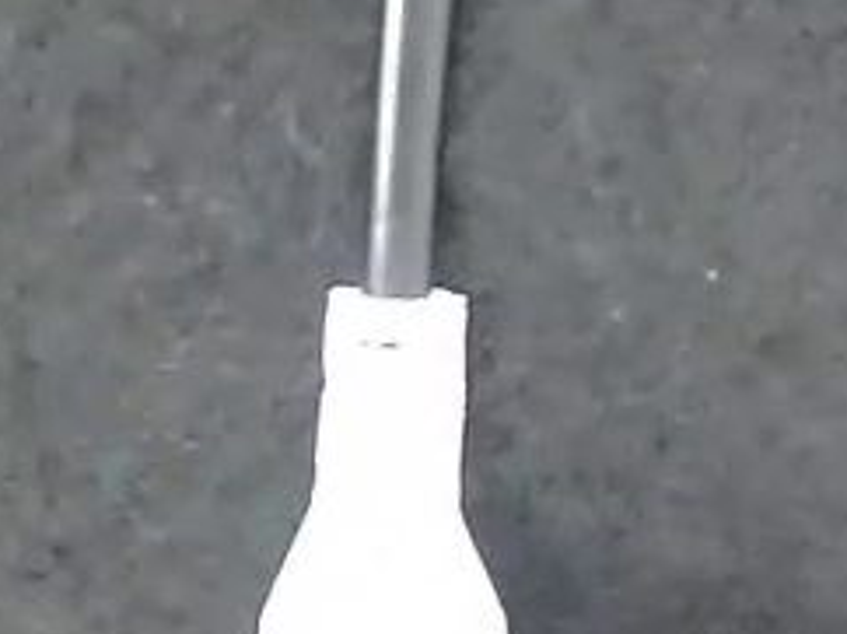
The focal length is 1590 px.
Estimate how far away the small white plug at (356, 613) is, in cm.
12.7
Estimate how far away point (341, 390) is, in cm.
12.2
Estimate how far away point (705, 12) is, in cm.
11.2
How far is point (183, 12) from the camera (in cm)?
11.2
